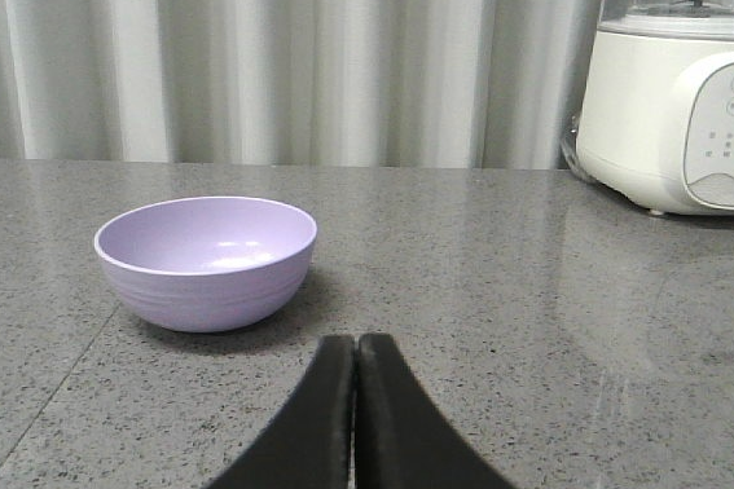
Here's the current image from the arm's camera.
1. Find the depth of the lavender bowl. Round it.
18 in
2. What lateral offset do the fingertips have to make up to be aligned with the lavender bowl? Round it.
left 3 in
